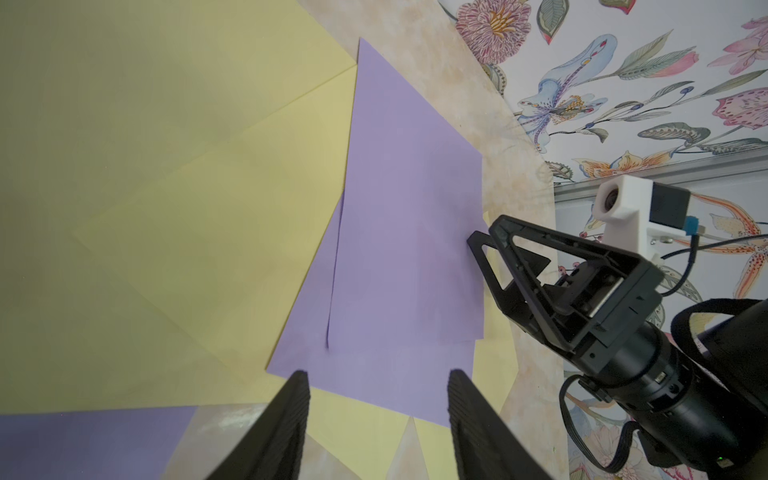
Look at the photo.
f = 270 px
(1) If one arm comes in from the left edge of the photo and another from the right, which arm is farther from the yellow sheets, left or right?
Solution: right
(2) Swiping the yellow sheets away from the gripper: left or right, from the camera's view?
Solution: left
